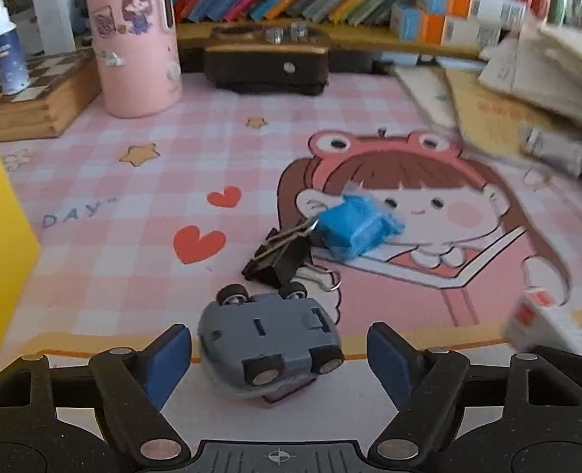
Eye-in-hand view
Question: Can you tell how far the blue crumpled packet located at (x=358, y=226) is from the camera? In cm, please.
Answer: Roughly 23.5 centimetres

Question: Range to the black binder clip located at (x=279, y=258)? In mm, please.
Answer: Roughly 226 millimetres

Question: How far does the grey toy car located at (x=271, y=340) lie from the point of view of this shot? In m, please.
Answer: Roughly 0.154 metres

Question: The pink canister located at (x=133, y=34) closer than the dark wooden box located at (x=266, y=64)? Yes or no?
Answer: Yes

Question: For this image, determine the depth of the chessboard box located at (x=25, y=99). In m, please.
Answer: Roughly 0.321 metres

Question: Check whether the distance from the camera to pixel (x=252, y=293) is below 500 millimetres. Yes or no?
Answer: Yes

